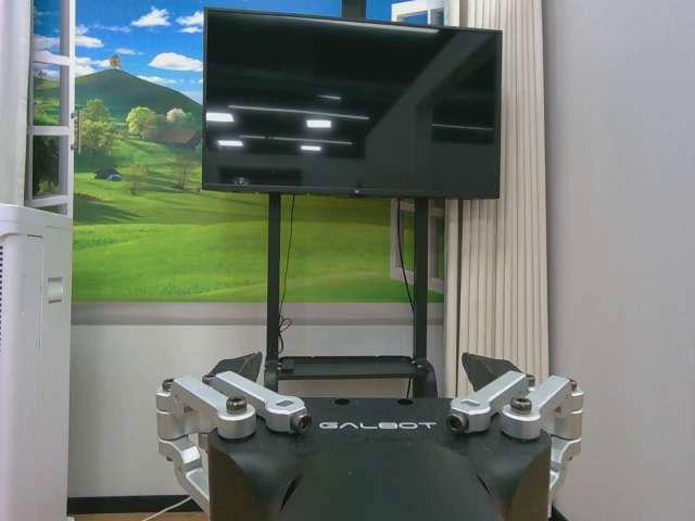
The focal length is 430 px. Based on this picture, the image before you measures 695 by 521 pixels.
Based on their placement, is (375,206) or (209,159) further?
(375,206)

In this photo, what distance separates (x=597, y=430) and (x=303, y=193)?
3.853ft

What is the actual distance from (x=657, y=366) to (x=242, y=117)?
1.347 metres

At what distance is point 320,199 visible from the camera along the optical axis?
1.576 m

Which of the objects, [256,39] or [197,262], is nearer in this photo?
[256,39]

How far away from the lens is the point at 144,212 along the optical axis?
1.555 m

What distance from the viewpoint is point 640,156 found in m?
1.147

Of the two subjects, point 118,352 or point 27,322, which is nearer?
point 27,322

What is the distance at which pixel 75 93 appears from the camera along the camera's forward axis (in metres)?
1.535

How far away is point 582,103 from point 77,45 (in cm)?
177.3

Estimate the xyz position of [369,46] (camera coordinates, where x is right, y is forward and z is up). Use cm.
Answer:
(8.7, 135.2, 69.6)

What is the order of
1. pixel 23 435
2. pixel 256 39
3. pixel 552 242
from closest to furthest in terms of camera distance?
1. pixel 23 435
2. pixel 256 39
3. pixel 552 242

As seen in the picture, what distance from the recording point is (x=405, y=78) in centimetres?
136.6

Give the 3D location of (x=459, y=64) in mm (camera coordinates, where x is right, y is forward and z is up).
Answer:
(384, 1384, 653)

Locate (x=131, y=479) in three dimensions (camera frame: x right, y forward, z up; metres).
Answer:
(-0.775, 1.557, -0.794)

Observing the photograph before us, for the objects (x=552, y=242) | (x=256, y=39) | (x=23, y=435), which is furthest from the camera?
(x=552, y=242)

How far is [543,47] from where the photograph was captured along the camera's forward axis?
1.562 metres

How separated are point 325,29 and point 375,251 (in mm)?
767

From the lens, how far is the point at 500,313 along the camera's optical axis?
1.504 meters

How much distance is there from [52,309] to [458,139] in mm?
1331

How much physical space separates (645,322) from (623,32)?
0.826 meters

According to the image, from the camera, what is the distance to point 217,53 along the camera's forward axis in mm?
1299

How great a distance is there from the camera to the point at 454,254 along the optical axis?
1.504 m
